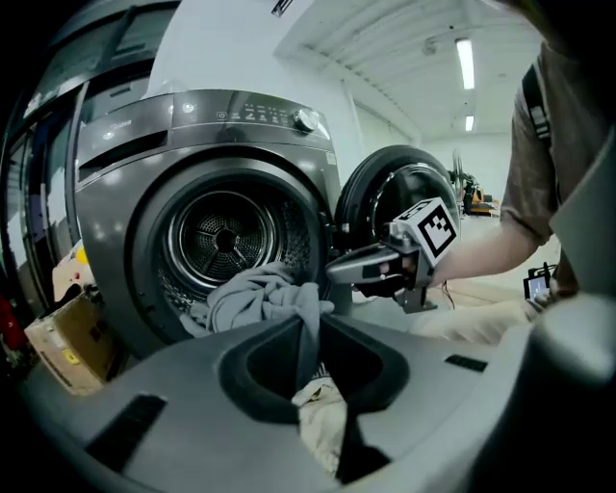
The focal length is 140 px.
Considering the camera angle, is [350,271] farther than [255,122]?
No

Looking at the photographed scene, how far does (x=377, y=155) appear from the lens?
32.2 centimetres

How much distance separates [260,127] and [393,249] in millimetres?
321

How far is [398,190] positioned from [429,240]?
9.74 inches

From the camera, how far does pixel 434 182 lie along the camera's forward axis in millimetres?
324

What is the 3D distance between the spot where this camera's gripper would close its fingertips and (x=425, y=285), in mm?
163

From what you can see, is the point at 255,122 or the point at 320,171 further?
the point at 320,171

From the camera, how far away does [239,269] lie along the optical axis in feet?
2.33

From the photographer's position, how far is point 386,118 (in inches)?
98.74

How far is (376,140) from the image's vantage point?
7.438 feet

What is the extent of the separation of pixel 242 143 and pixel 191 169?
0.328 feet

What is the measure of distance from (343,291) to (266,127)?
50.1 centimetres

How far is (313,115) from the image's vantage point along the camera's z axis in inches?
11.60

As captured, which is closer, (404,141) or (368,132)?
(368,132)

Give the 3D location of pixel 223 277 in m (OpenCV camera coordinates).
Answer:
(-0.428, 0.169, 0.667)

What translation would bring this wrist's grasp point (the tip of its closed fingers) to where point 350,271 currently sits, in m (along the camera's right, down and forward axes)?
(0.050, -0.017, 0.081)

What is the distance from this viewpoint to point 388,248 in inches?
7.95

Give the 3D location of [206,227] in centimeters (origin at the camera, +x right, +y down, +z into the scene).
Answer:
(-47.1, -7.8, 59.1)

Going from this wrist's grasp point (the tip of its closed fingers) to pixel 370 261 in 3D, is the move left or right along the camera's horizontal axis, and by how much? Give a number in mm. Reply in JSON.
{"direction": "right", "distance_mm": 74}

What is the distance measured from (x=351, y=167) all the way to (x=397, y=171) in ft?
5.44

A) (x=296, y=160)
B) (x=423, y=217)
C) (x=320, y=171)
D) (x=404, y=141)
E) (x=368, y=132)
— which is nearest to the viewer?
(x=423, y=217)

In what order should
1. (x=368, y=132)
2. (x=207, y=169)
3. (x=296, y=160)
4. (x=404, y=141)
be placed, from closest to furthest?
(x=207, y=169), (x=296, y=160), (x=368, y=132), (x=404, y=141)

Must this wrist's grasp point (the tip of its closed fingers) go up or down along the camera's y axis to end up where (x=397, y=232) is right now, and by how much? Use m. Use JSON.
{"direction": "up", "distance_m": 0.072}

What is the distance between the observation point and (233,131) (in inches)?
8.01

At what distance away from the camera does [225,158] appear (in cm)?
22.0

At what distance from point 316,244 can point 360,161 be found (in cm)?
198.1

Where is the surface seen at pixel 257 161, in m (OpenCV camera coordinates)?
(-0.101, -0.166, 0.258)
